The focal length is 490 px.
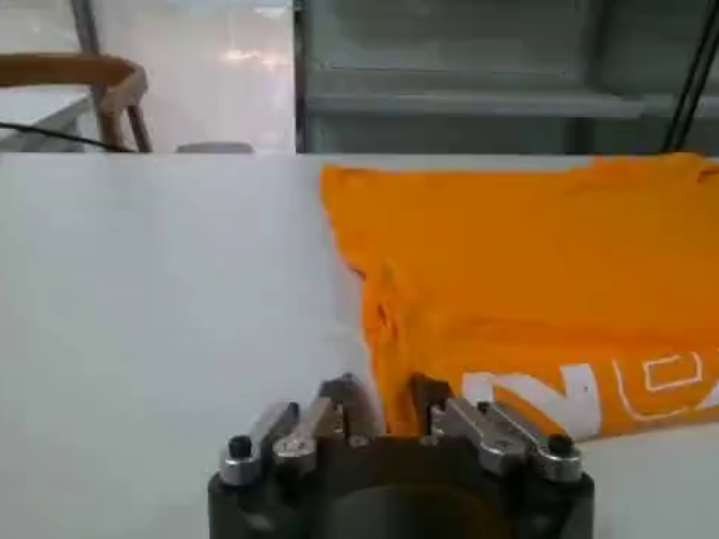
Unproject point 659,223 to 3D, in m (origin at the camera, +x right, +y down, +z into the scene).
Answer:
(0.264, -0.041, 0.425)

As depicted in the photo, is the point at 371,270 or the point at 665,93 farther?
the point at 665,93

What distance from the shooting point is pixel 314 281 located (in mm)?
321

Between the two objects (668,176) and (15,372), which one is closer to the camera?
(15,372)

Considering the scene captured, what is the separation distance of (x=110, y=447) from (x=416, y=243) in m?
0.243

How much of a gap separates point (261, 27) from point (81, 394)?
5.406 ft

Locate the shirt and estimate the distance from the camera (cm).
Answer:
(574, 277), 33.4 cm

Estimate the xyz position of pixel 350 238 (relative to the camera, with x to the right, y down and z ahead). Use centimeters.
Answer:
(-0.7, -2.4, 36.9)

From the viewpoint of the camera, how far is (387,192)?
45.9cm

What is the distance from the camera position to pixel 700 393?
227 mm

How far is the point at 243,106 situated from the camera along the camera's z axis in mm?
1729

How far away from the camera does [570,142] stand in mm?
1653

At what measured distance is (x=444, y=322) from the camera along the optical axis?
0.277 metres

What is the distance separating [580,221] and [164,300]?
1.115 feet

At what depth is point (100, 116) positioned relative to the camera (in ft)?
3.804

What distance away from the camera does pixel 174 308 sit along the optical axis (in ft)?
0.946

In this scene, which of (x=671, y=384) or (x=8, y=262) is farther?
(x=8, y=262)

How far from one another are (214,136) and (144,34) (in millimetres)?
390
